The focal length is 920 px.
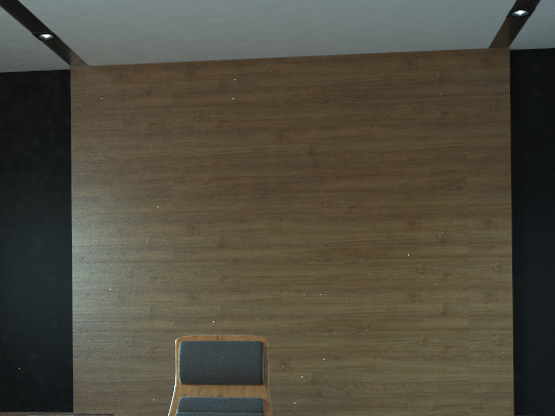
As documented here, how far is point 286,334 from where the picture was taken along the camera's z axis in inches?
364

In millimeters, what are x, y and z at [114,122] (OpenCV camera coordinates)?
(-1692, -883, 9593)

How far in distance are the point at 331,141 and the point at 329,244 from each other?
104 centimetres

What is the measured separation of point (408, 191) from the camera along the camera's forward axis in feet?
30.6

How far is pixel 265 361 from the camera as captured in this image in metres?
3.85

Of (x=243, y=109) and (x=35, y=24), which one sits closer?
(x=35, y=24)

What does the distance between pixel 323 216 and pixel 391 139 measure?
3.32 feet

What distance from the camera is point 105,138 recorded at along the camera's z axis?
958cm

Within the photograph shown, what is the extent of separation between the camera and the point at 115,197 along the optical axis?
9.52 metres

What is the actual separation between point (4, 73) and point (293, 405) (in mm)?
4634

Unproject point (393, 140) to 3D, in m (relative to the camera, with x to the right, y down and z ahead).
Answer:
(1.15, -0.66, 9.38)

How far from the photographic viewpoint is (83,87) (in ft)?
31.7

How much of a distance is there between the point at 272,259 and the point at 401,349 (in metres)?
1.56

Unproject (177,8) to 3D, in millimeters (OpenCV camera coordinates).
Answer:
(-841, -1663, 7892)

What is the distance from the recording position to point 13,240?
9651mm

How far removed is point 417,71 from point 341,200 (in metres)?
1.47

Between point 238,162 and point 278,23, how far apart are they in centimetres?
164

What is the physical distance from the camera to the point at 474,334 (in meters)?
9.14

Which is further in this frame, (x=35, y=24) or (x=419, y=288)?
(x=419, y=288)

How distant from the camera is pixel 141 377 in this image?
931 centimetres
